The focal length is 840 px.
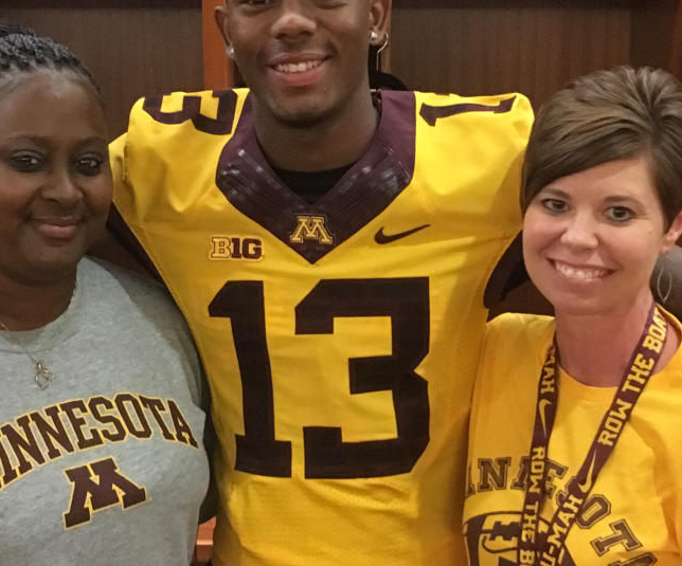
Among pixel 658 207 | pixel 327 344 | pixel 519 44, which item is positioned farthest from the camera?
pixel 519 44

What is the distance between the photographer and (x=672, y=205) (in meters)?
0.86

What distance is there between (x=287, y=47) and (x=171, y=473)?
1.66 ft

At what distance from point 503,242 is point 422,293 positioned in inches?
4.8

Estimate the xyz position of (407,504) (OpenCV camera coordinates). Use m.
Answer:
(0.08, 0.27, 1.04)

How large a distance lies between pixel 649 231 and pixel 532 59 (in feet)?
4.20

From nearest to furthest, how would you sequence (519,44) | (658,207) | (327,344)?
(658,207) → (327,344) → (519,44)

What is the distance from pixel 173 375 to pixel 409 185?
0.37m

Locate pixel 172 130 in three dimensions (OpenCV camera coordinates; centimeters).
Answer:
(-22, -20, 111)

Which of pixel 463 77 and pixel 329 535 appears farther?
pixel 463 77

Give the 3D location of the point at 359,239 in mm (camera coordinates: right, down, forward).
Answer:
(22, -53, 1033)

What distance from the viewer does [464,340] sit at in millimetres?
1060

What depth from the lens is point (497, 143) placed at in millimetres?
1062

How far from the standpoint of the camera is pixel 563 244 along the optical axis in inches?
33.6

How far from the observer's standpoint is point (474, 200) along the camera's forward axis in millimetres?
1038

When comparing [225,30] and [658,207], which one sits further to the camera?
[225,30]

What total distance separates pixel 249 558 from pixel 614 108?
0.69 m

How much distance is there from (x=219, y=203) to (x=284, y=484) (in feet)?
1.18

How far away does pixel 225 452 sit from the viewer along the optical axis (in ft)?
3.60

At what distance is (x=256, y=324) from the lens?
1.05m

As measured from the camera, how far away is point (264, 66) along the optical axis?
1004mm

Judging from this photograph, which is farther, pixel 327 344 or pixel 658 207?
pixel 327 344

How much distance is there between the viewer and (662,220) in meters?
0.86
